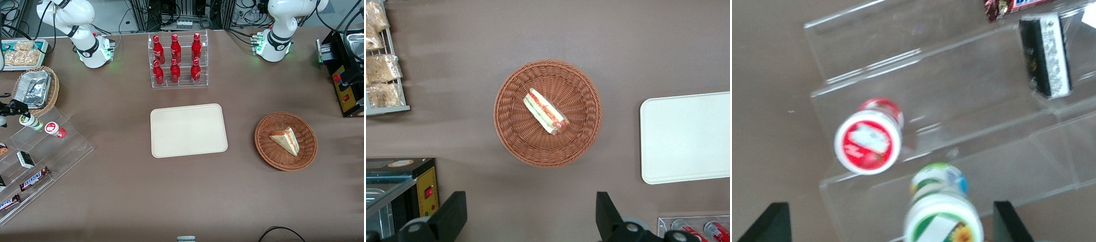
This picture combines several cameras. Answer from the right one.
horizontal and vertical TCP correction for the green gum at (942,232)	right 29 millimeters, down 60 millimeters
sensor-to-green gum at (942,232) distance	241 millimeters
